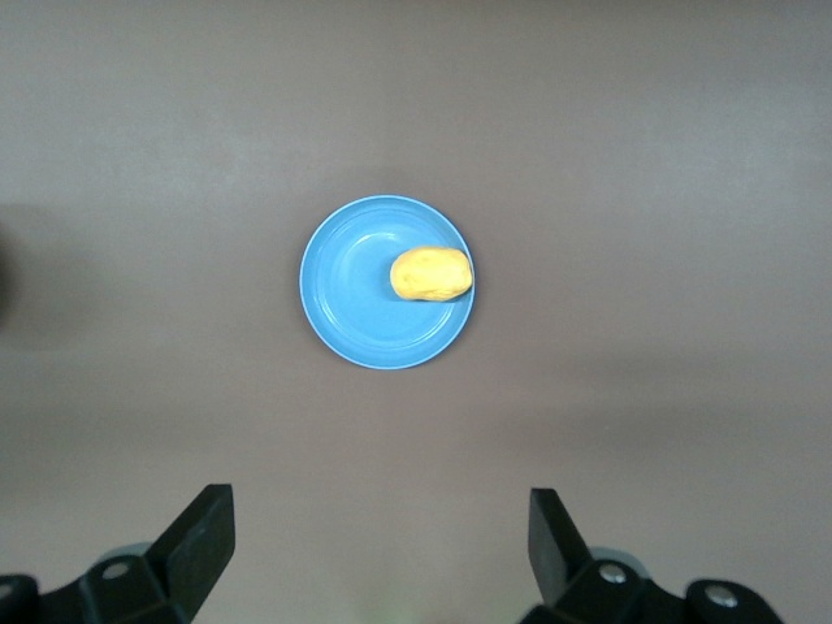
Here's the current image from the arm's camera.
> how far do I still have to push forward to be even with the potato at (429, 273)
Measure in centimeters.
The remaining forward travel before the fingers are even with the potato at (429, 273) is 39.5 cm.
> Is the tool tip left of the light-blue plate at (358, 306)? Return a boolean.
false
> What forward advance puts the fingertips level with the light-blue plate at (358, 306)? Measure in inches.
The gripper's remaining advance to be level with the light-blue plate at (358, 306) is 17.2 in.
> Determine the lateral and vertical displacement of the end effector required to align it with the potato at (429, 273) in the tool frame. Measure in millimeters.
To line the gripper up with the potato at (429, 273) in its own frame, it should move 26 mm right and 58 mm up.
